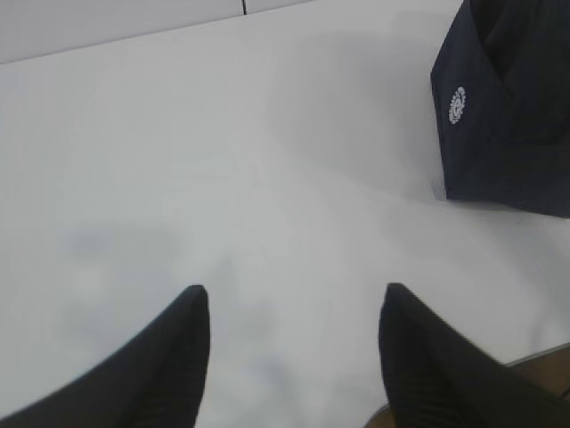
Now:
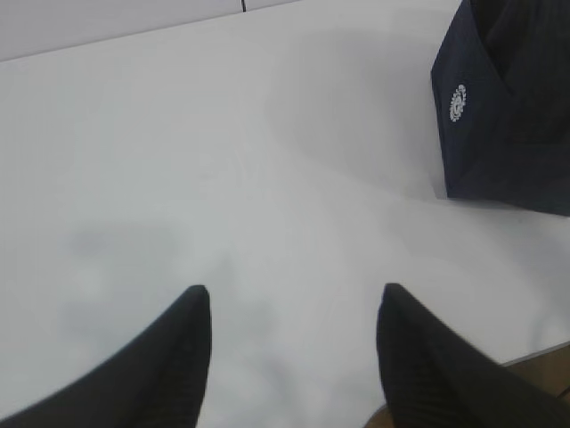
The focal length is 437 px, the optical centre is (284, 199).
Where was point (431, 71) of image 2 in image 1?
[431, 73]
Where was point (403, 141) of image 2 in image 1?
[402, 143]
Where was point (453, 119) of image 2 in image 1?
[453, 121]
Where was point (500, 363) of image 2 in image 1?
[502, 363]
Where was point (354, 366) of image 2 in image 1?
[353, 367]
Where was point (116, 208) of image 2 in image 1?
[115, 209]
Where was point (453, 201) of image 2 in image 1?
[452, 202]
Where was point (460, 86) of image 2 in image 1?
[460, 89]
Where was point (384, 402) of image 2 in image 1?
[385, 402]
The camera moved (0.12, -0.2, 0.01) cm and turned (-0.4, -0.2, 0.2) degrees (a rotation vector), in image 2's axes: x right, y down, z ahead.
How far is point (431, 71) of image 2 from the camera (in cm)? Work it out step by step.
Match in image 1: (431, 73)
Lens distortion: small
Corrected for the turn = (431, 73) rotated by (0.4, 0.2, -0.2) degrees = (433, 69)
Shift in x = 433 - 431 = 2 px, too small to triangulate
Estimated depth ≈ 56.9 cm
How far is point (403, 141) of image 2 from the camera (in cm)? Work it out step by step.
Match in image 1: (402, 143)
Lens distortion: small
Corrected for the turn = (402, 143) rotated by (0.4, 0.2, -0.2) degrees = (404, 139)
Shift in y = 139 - 141 = -2 px, too small to triangulate
Estimated depth ≈ 50.7 cm
